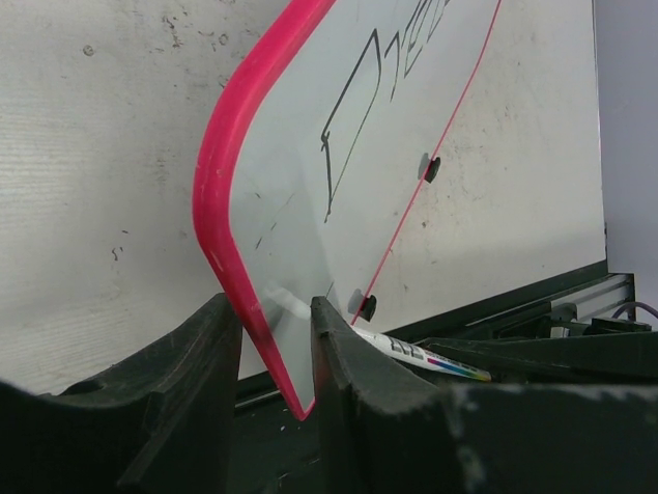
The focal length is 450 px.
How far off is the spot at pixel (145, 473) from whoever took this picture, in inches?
Depth: 2.3 in.

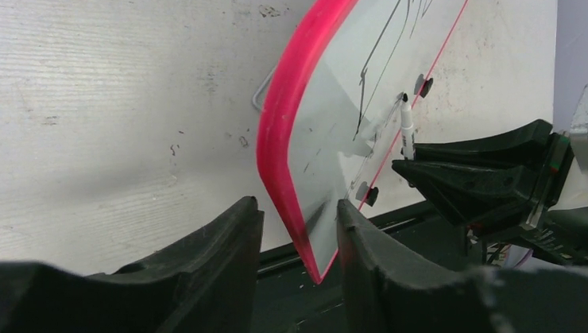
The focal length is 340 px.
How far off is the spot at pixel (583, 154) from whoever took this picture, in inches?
Depth: 7.0 in.

